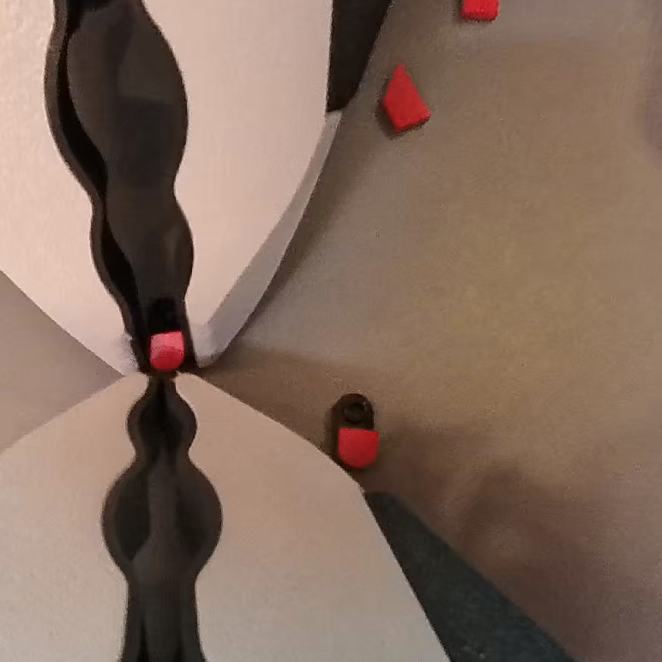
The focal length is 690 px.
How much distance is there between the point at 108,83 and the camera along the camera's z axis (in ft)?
0.54

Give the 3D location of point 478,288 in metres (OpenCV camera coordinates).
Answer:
(0.029, -0.007, 0.165)

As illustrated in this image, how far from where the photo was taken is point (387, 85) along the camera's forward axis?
177mm

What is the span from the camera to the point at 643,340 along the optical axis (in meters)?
0.17

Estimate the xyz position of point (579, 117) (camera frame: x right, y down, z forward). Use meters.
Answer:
(0.052, -0.046, 0.184)

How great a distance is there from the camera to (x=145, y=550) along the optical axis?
0.430 feet

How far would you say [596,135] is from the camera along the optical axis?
184mm

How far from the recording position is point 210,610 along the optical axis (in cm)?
7.3

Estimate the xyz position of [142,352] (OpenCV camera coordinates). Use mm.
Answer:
(-38, 5, 134)

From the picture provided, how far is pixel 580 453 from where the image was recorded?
158 millimetres

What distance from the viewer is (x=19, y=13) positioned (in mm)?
92

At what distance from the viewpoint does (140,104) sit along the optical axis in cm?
16.3
